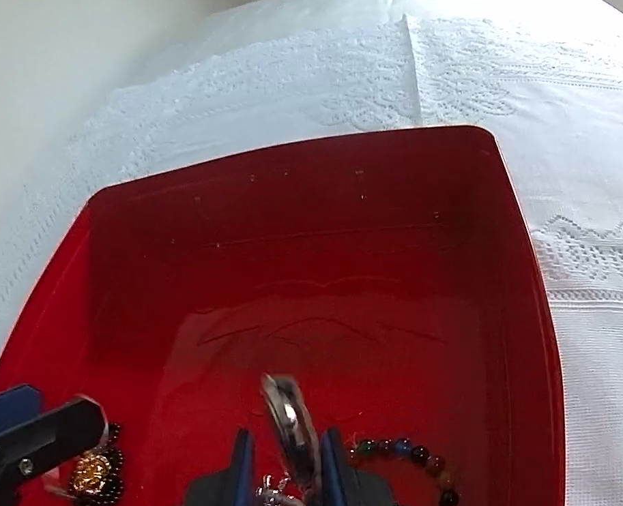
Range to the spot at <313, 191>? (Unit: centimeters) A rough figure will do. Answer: about 24 centimeters
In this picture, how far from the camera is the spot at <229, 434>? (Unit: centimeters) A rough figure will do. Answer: about 19 centimeters
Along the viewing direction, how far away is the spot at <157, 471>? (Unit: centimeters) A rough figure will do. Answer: about 18 centimeters
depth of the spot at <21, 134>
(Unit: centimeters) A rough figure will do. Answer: about 57 centimeters
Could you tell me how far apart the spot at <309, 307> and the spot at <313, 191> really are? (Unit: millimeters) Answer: about 67 millimeters
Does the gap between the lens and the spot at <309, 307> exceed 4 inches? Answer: yes
